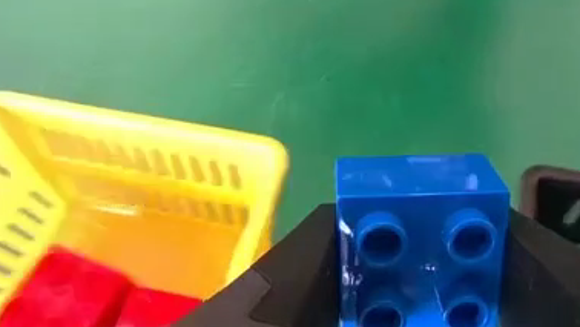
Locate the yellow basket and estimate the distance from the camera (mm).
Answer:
(77, 208), 219 mm

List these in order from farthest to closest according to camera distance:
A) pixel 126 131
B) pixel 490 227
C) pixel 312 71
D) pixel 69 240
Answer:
pixel 312 71
pixel 69 240
pixel 126 131
pixel 490 227

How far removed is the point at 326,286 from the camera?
0.08m

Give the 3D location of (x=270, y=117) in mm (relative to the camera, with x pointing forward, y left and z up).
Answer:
(233, 8, 21)

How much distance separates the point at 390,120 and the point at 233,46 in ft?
0.30

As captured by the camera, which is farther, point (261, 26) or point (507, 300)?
point (261, 26)

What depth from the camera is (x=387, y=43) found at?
0.25 metres

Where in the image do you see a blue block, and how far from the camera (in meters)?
(421, 244), 0.086 meters

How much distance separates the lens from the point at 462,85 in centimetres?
22.9

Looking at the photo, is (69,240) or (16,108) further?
(69,240)

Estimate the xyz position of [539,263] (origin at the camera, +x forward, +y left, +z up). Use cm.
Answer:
(7.2, -3.9, -1.6)

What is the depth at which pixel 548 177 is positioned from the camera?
0.14m

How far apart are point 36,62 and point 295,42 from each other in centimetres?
13.1

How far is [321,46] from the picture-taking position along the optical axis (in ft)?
0.83

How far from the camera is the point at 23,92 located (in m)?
0.26

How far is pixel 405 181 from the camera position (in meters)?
0.09

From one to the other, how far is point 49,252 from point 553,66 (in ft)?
0.75

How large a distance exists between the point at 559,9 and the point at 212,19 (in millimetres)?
188

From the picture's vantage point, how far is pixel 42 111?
7.00 inches
